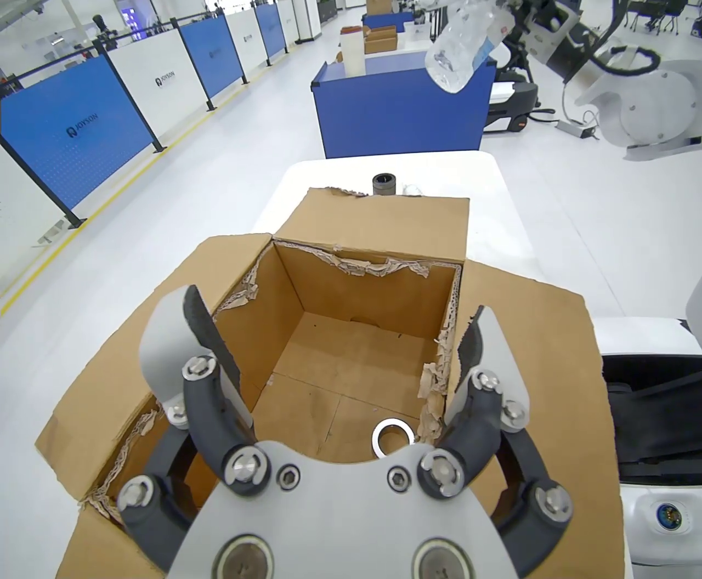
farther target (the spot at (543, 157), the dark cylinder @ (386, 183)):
spot at (543, 157)
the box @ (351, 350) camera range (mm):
388
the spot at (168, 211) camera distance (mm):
2093
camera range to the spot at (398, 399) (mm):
335
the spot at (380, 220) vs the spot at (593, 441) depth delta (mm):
165
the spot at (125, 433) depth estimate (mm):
199
